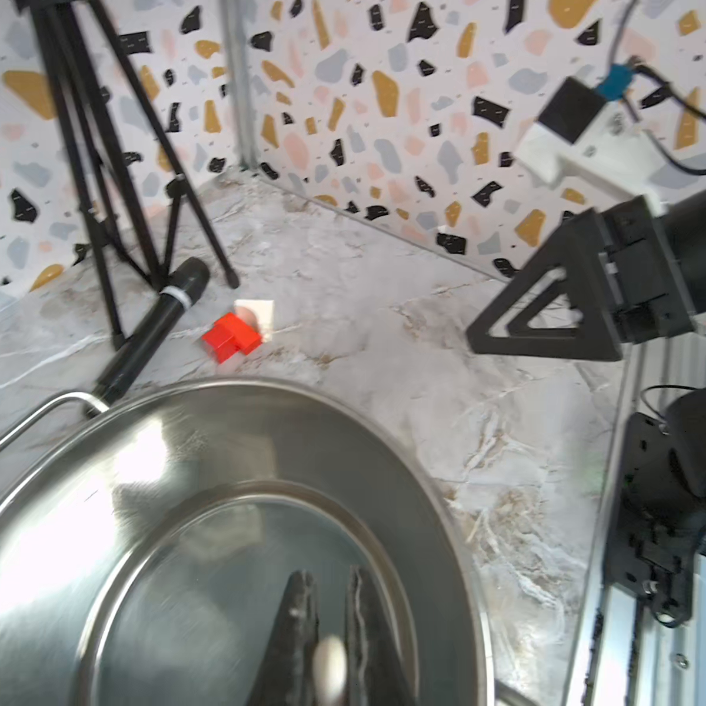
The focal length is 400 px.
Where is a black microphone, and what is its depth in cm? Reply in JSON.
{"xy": [185, 287], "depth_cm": 49.8}
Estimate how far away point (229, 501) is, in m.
0.385
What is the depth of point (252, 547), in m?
0.362
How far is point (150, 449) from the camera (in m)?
0.289
